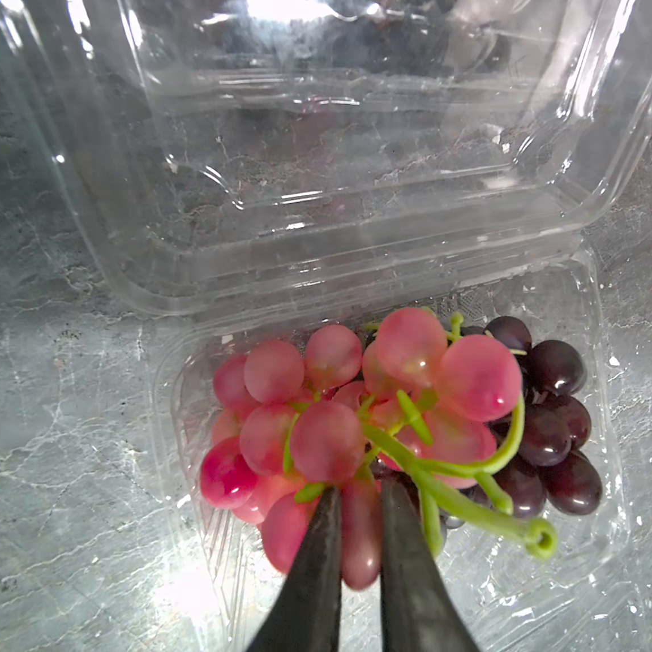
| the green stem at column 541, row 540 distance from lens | 9.6 centimeters |
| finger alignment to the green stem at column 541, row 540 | 4.6 centimeters to the right, then 0.7 centimeters down |
